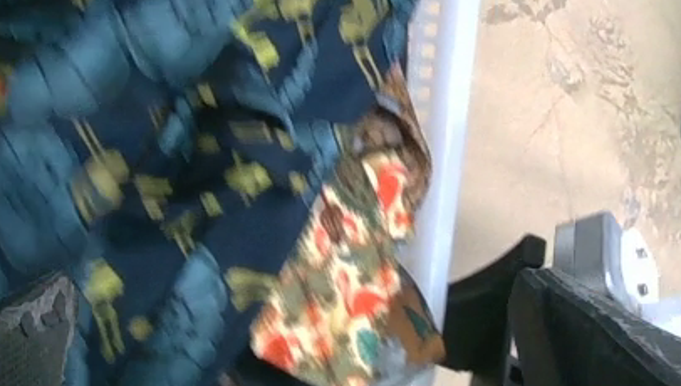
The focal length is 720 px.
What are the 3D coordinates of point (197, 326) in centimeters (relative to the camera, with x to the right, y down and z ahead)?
(-4.7, 4.4, 24.0)

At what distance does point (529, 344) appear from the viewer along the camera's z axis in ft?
0.494

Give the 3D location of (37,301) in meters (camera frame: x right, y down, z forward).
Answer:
(-0.054, 0.019, 0.129)

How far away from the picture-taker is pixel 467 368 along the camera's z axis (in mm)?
393

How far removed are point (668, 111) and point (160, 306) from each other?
54.9cm

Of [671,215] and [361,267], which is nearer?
[361,267]

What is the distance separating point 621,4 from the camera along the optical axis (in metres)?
0.584

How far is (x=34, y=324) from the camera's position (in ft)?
0.417

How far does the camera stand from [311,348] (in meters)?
0.282

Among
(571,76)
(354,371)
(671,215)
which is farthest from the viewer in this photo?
(671,215)

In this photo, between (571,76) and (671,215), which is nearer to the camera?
(571,76)

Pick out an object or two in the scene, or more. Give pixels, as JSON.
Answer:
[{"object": "navy tie", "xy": [178, 56]}]

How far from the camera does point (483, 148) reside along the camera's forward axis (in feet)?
1.668

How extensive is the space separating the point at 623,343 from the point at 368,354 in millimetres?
201

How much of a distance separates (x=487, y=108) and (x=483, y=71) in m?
0.026

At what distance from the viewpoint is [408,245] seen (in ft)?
1.128

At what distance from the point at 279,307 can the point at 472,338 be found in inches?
5.60

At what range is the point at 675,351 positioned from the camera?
0.101 m
